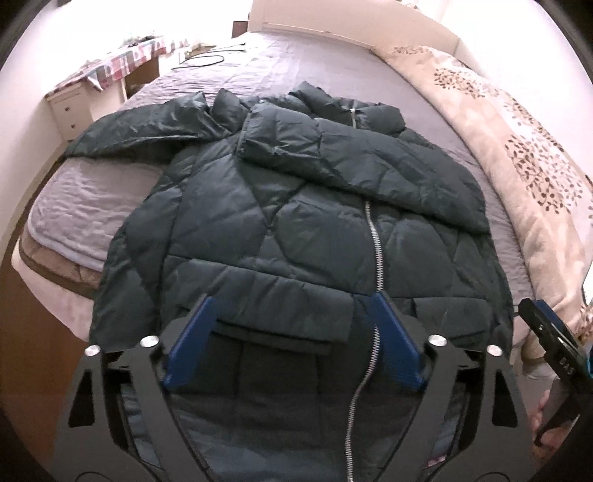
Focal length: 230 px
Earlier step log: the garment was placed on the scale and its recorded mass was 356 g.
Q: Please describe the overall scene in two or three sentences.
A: A dark quilted jacket with a long silver zip is spread out on a bed, with one sleeve folded across its front and the other extended to the side. The bed has a pale headboard and a greyish-lilac cover, with a cream patterned blanket along its right side. Black gripper parts with blue pads are visible in the foreground.
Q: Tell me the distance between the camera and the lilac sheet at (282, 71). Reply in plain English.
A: That's 0.544 meters.
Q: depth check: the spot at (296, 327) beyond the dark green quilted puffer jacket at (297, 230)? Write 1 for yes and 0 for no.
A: 0
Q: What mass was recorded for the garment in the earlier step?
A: The recorded mass of the garment was 356 g.
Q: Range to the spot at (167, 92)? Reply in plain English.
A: I'd estimate 0.406 meters.
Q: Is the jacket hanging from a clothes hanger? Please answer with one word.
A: No
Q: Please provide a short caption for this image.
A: Dark padded jacket laid on a bed
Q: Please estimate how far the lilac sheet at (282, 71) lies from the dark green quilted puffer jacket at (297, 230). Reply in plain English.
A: Roughly 0.598 meters in a straight line.
